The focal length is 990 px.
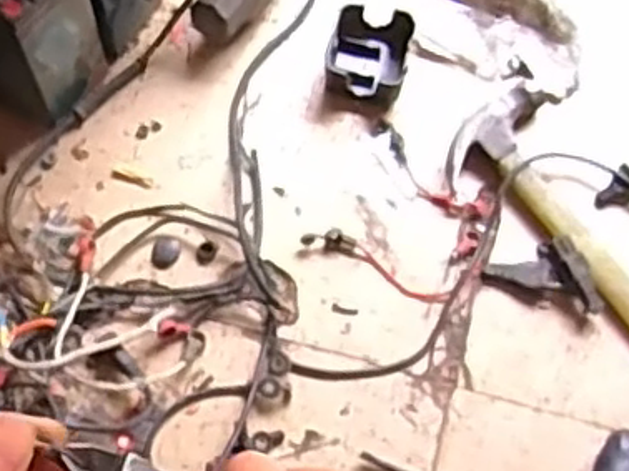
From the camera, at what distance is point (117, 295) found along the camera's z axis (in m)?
0.83

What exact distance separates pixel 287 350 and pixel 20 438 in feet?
1.73

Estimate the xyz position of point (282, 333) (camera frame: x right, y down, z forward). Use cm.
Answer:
(-2.7, 8.1, 82.3)

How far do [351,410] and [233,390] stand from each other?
0.316 ft

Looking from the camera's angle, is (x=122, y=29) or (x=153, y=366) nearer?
(x=153, y=366)

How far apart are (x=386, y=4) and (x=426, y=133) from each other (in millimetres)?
138

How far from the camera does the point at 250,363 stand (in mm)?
812

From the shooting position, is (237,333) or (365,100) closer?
(237,333)

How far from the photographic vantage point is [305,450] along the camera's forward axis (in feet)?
2.59

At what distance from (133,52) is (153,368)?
30.0 cm

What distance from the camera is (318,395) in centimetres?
81.2

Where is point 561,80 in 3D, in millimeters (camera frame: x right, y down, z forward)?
(224, -141, 915)

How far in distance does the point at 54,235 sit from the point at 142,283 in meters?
0.09

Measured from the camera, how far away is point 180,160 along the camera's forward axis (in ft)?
2.85

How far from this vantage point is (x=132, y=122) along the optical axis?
2.890 feet

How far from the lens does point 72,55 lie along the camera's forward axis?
814 mm

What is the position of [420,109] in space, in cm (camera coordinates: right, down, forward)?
(9.4, -11.4, 89.6)

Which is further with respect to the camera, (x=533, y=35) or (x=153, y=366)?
(x=533, y=35)

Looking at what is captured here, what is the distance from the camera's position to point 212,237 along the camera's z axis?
849mm

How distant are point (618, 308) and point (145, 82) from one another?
45.3cm

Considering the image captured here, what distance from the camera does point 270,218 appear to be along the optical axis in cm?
85.8
